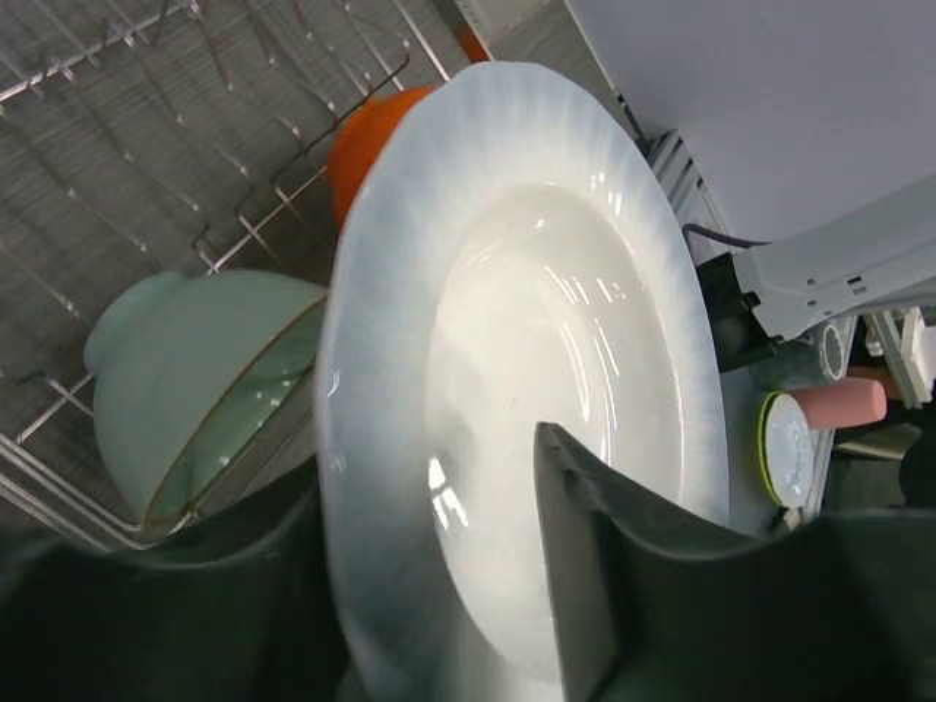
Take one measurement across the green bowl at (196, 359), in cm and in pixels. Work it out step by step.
True size ≈ 9.0 cm
Edges: (104, 460), (267, 274)
Apparent size = √((267 − 104)² + (460 − 274)²) = 247 px
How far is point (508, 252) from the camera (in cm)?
17.3
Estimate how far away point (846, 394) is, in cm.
70.8
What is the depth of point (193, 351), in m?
0.19
